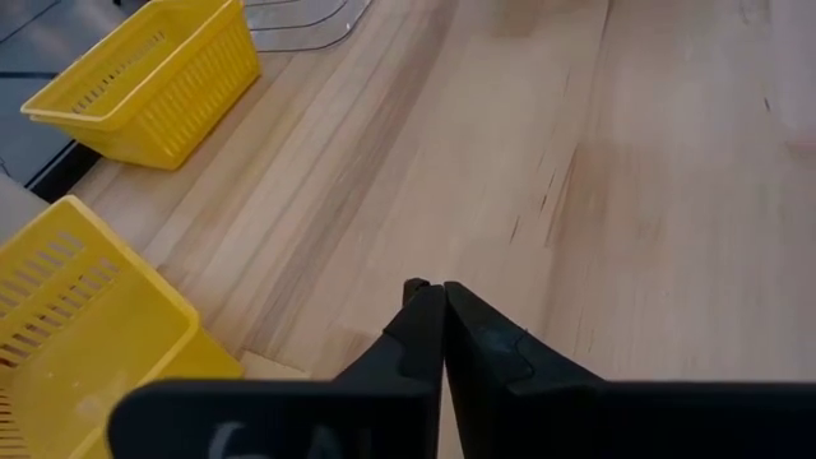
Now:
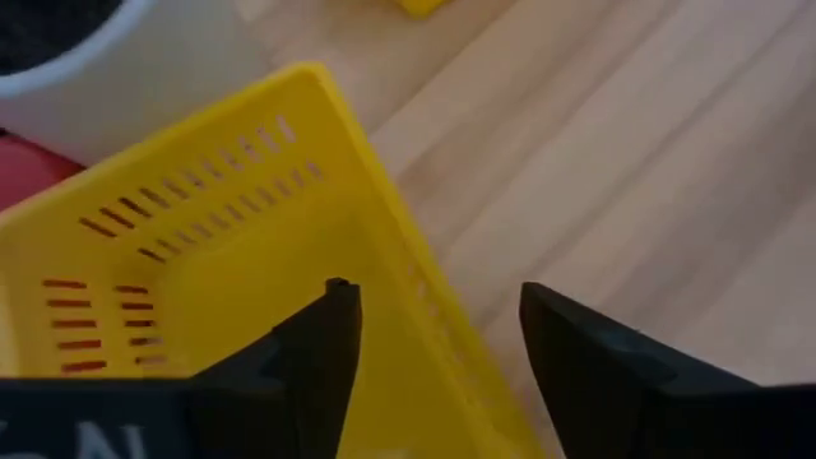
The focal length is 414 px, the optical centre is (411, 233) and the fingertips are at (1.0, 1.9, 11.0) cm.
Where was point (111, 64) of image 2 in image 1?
out of view
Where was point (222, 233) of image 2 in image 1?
[56, 330]
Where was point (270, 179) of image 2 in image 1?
[77, 279]
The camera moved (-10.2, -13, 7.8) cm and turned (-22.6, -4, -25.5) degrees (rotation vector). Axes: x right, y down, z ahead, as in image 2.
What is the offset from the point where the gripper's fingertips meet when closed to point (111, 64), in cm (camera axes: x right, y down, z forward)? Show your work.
Same point in image 1: out of view, so can't triangulate
Depth by eye ≈ 12.4 cm
Right of the camera = (x - centre x) × depth / focal length = (111 - 411) × 12.4 / 414 = -9.0 cm
Down from the camera = (y - centre y) × depth / focal length = (64 - 233) × 12.4 / 414 = -5.1 cm
Offset = (right, down, depth) - fingertips = (-9.0, -5.1, 12.4) - (1.0, 1.9, 11.0) = (-10.0, -7.0, 1.4) cm
Would the fingertips close on that exact spot? no
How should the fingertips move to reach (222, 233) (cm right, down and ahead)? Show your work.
Same point in image 1: (56, 330)
Lens distortion: small
With the camera's turn undone = (56, 330) rotated by (22.6, 4, 25.5) degrees = (113, 12)
Disparity in y = 12 - 233 = -221 px
Pixels from centre = 12 - 233 = -221 px
Depth = (focal length × move down - pixels from centre × move ahead) / disparity = (414 × (-13) - (-221) × 7.8) / (-221) = (-5382 - (-1723.8)) / (-221) = -3658.2 / (-221) = 16.6 cm
Right of the camera = (x - centre x) × depth / focal length = (222 - 411) × 16.6 / 414 = -7.6 cm
Down from the camera = (y - centre y) × depth / focal length = (233 - 233) × 16.6 / 414 = 0.0 cm
Offset = (right, down, depth) - fingertips = (-7.6, 0.0, 16.6) - (1.0, 1.9, 11.0) = (-8.6, -1.9, 5.6) cm
Would the fingertips close on that exact spot? no
